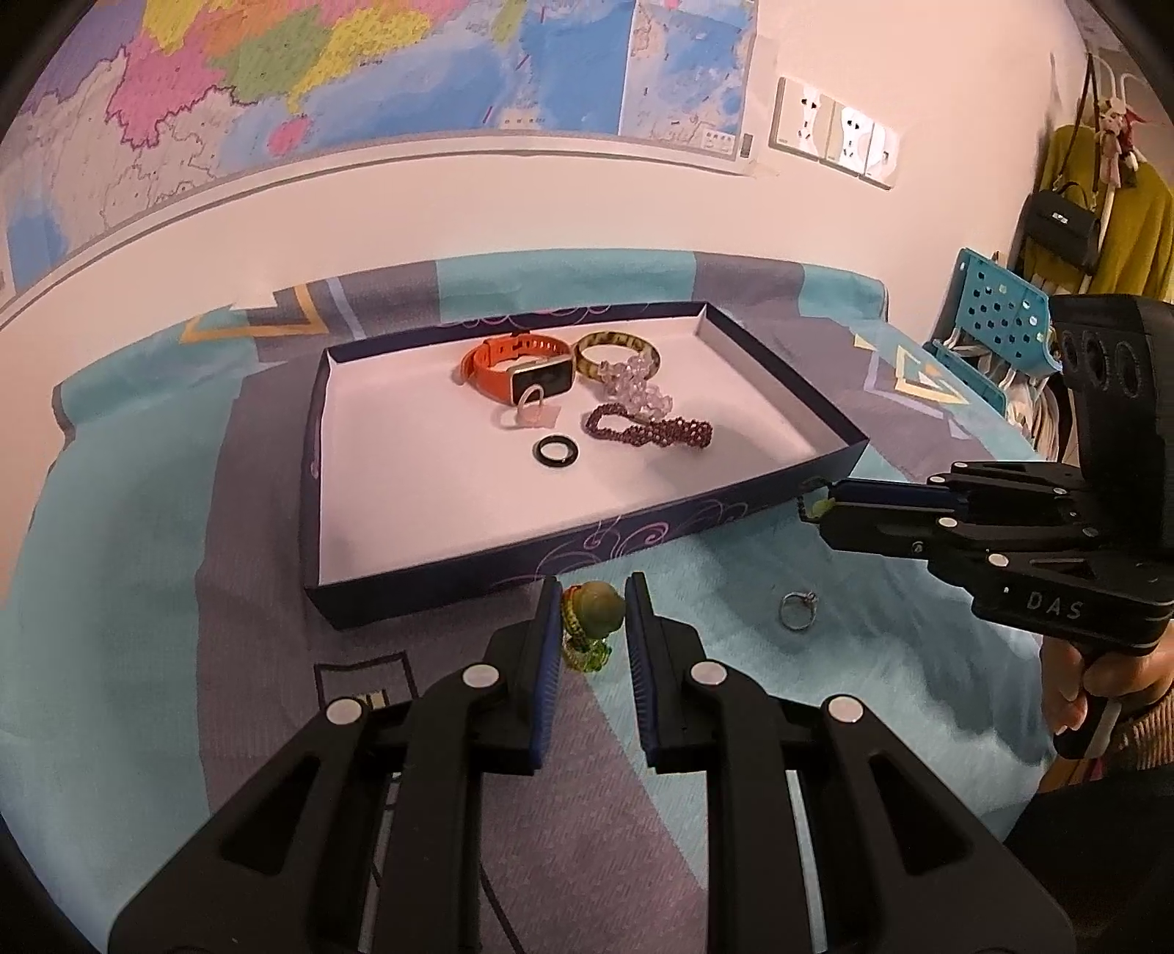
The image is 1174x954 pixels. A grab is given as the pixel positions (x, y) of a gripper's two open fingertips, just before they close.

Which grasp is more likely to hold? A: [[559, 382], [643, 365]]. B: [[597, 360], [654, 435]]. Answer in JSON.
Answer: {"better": "B", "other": "slips"}

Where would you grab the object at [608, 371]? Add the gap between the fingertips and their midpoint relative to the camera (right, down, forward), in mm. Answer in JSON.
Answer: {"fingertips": [[577, 405], [666, 387]], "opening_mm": 64, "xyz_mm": [20, -48, 275]}

